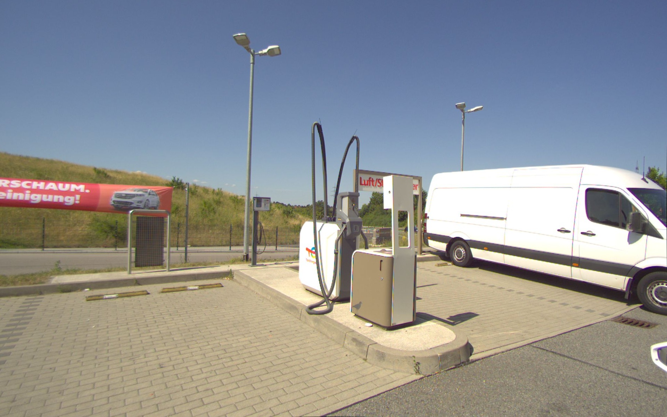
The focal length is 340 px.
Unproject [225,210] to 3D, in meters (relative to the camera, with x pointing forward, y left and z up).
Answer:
(34.14, 11.06, 0.06)

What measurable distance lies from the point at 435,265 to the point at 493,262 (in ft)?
6.53

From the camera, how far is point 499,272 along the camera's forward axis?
8421 millimetres

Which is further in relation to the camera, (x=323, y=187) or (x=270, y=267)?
(x=270, y=267)

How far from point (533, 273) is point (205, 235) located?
984 inches

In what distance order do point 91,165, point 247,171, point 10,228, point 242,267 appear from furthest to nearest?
point 91,165
point 10,228
point 247,171
point 242,267

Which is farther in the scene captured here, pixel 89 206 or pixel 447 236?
pixel 447 236

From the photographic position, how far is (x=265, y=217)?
119 feet

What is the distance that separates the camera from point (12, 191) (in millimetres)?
6459

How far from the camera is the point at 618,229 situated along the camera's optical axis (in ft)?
19.9

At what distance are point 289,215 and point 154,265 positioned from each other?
127 feet

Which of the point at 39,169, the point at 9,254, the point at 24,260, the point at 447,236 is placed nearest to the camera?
the point at 447,236

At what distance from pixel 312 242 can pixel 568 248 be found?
5468mm

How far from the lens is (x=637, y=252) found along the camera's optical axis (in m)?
5.95

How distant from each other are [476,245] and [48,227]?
25.0m

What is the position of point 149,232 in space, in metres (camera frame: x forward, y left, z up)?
(6.59, 3.59, -0.40)

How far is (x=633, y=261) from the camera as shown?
19.6 ft

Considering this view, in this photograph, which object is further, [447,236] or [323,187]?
[447,236]

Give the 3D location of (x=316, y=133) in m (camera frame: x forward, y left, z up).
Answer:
(5.08, 0.29, 1.10)

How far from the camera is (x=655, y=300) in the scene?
576cm

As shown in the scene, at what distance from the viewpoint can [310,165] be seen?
16.1 ft

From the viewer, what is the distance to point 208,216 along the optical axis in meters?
31.2

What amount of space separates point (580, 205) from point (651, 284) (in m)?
1.70
